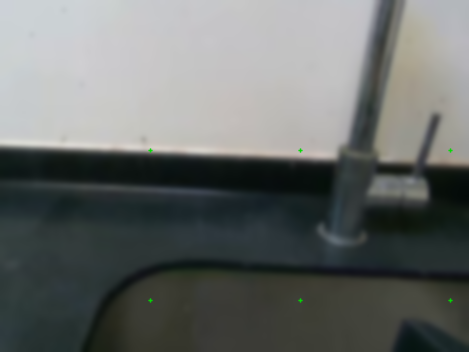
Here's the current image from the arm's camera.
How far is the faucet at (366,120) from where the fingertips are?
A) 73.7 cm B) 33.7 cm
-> B) 33.7 cm
